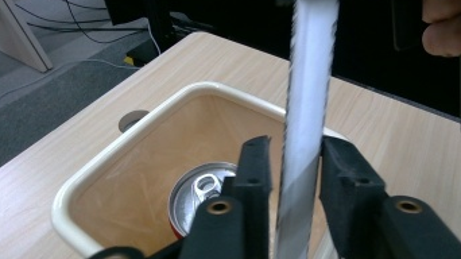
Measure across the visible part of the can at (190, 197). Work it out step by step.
Real span ≈ 4.7 cm
Endpoints: (170, 222), (219, 161)
Span in pixels = √((219 − 170)² + (222 − 161)²) = 78 px
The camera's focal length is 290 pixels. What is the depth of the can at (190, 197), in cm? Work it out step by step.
Depth = focal length × real span ÷ span in pixels = 290 × 4.7 ÷ 78 = 17.5 cm
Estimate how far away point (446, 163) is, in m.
0.41
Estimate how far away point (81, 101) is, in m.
1.34
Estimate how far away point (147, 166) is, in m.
0.23
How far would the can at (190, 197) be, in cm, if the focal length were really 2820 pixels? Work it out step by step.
Depth = focal length × real span ÷ span in pixels = 2820 × 4.7 ÷ 78 = 169.9 cm
